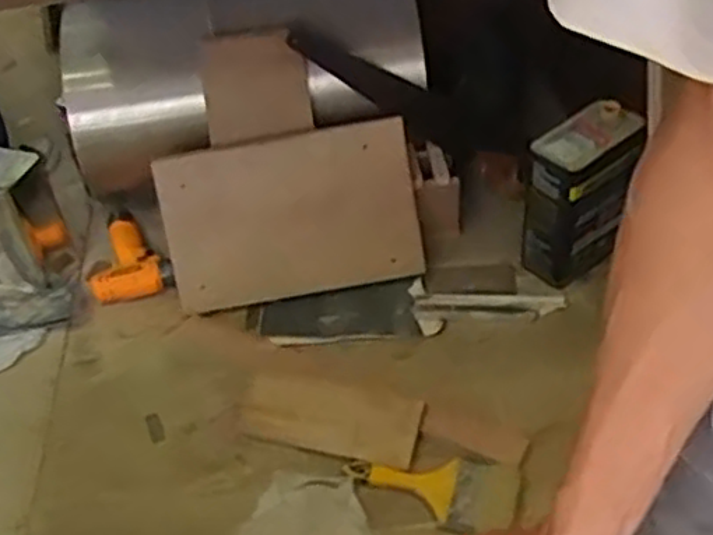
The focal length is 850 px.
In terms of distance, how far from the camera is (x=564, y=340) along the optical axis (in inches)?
51.53

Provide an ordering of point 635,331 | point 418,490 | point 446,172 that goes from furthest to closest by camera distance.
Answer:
point 446,172 → point 418,490 → point 635,331

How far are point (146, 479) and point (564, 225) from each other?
28.73 inches

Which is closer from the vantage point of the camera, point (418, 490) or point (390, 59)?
point (418, 490)

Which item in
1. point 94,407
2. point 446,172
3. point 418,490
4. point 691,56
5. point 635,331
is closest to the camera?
point 691,56

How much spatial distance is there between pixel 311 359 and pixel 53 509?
42.7 cm

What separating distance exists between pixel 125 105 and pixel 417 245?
56.3cm

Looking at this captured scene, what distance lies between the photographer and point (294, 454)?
1.205 meters

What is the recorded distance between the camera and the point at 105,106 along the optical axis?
1432 millimetres

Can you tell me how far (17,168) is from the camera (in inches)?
51.39

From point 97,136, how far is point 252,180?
0.317 meters

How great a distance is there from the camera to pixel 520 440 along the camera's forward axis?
1.187 m

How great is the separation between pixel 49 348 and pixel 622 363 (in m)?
1.114

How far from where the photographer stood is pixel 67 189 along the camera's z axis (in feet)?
5.392

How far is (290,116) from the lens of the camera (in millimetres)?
1497

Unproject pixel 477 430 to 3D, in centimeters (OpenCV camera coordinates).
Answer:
(16.4, 22.3, 120.4)

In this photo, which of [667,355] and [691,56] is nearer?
[691,56]

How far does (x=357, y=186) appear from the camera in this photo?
4.608ft

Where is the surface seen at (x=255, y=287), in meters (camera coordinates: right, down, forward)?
(-0.168, 0.032, 1.392)

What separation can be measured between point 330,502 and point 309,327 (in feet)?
1.029

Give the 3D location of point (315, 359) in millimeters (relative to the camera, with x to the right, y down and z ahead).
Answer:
(-66, 142, 1330)

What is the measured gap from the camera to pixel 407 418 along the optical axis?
1224 mm

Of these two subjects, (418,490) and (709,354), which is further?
(418,490)
